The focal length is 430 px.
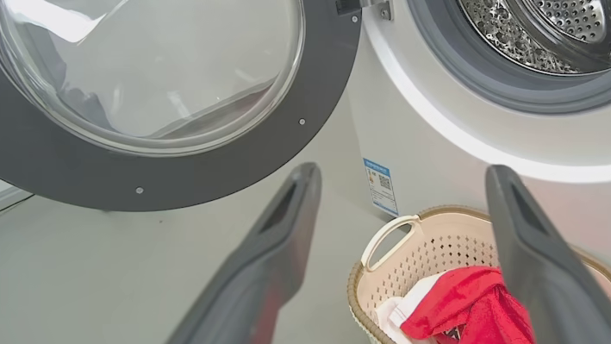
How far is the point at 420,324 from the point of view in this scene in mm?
532

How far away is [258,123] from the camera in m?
0.538

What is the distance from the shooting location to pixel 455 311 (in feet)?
1.633

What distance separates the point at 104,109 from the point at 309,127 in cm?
23.6

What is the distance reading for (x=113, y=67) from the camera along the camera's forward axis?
435 millimetres

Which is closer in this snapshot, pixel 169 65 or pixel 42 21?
pixel 42 21

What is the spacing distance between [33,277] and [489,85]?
960 millimetres

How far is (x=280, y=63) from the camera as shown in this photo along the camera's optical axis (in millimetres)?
513

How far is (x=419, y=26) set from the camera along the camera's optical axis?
1.729 ft

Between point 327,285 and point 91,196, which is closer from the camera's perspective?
point 91,196

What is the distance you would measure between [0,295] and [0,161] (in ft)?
1.980

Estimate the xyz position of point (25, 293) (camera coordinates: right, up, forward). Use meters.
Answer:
(-0.544, -0.238, 0.919)

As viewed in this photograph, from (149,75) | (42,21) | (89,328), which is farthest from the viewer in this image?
(89,328)

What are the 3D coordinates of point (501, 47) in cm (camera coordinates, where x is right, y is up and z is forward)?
(24.1, 15.6, 49.1)

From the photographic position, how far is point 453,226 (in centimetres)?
58.9

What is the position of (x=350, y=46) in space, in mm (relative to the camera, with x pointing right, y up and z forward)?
(57, 167, 553)

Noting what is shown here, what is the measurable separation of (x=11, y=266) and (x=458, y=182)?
0.960 metres

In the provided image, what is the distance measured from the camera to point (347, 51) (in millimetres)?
553

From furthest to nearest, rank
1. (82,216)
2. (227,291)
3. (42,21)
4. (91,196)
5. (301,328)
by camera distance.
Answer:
(82,216), (301,328), (91,196), (42,21), (227,291)

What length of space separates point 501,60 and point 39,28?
0.475 meters

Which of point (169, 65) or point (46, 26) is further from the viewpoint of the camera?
point (169, 65)

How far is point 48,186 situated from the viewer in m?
0.494

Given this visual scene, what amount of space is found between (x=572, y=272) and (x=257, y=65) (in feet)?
1.523
